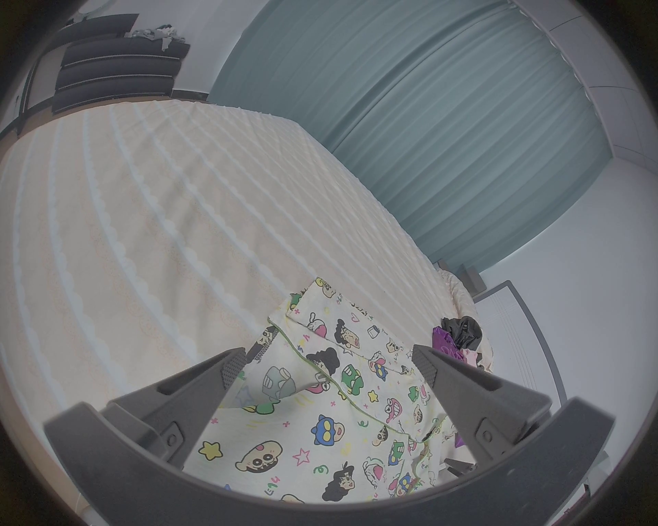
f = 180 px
Along the viewing direction, how far away is point 378,356?
0.324 meters
Distance from point 398,388 to point 215,216?
0.473 meters
Need depth of point 204,279 from the camera.
0.199 meters
Please tell me the depth of point 215,216 as seen from the camera.
0.257 meters
What depth would a depth sensor at the camera report for point 287,337?
0.233 meters
i need the depth for point 426,206
1.271 meters
